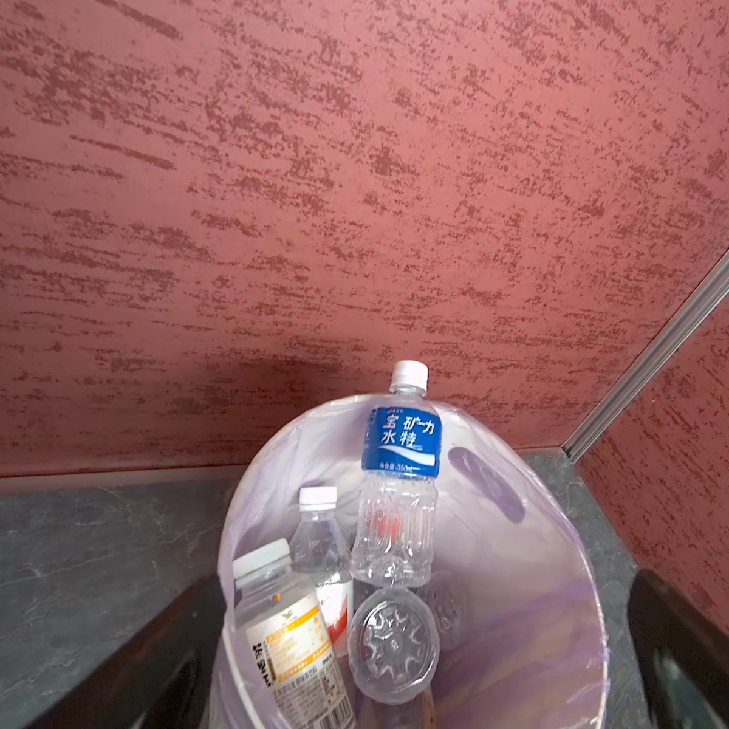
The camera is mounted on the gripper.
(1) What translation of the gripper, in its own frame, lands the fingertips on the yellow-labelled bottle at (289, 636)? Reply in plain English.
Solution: Measured from the fingertips in the gripper frame, the yellow-labelled bottle at (289, 636) lies 3.4 inches to the left, 7.2 inches down and 4.1 inches forward.
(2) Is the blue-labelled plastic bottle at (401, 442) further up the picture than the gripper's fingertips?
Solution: Yes.
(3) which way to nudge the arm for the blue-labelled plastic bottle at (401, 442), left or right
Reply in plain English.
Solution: Relative to my fingers, the blue-labelled plastic bottle at (401, 442) is on my left.
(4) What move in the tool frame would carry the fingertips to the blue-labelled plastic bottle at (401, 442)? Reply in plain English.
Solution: In the end effector's frame, the offset from the fingertips to the blue-labelled plastic bottle at (401, 442) is 0.6 inches to the left, 4.0 inches down and 7.5 inches forward.
